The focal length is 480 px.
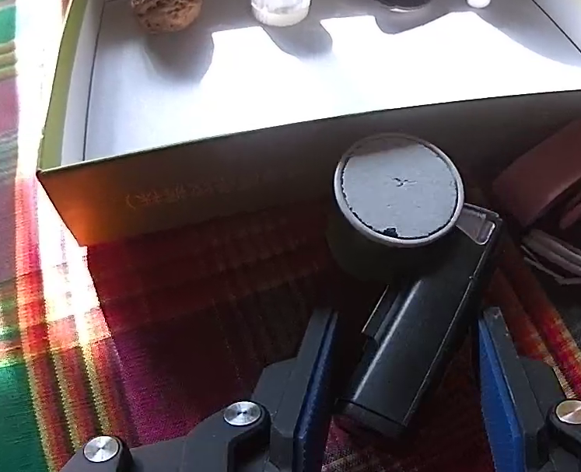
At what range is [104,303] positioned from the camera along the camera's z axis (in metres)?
0.14

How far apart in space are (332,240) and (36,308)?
0.09m

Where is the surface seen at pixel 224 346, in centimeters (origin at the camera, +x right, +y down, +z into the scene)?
(-1.9, 3.0, 12.9)

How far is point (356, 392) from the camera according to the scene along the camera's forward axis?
0.10m

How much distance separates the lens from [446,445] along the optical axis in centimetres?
11.3

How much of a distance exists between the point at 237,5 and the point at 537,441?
21.0cm

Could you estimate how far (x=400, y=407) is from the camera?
0.318 feet

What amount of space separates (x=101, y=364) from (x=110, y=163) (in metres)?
0.06

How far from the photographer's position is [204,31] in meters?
0.20

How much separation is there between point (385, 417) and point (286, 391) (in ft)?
0.08

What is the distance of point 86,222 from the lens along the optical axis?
13.1cm

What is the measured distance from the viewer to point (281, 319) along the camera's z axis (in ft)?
0.44

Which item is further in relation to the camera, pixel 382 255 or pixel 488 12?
pixel 488 12

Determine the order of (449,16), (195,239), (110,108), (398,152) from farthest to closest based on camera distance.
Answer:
(449,16) → (110,108) → (195,239) → (398,152)

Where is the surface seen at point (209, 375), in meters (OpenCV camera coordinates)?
(-0.023, 0.037, 0.125)

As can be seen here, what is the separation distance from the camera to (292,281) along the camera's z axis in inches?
5.48

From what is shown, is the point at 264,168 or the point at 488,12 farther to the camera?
the point at 488,12

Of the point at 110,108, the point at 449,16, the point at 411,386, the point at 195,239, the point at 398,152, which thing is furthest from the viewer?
the point at 449,16

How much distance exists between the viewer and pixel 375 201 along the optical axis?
11.8cm

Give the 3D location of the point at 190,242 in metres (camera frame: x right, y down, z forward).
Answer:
(-0.031, 0.002, 0.145)

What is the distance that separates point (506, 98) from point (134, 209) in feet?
0.37

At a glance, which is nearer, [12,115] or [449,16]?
[12,115]

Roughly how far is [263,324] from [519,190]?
87 mm
